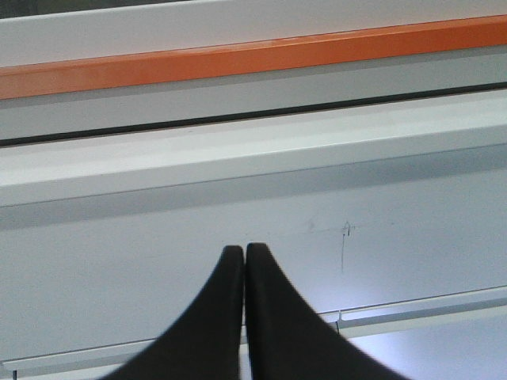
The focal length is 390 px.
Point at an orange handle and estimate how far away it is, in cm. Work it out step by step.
Pixel: (254, 57)
Edges: (251, 42), (255, 72)
Size in pixels = sqrt((255 - 251)^2 + (72 - 42)^2) = 30 px
Real size ≈ 2.5 cm
Depth = focal length * real size / size in pixels = 390 * 2.5 / 30 = 32.5 cm
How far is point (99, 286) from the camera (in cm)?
35.7
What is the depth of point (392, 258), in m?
0.387
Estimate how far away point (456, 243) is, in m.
0.391
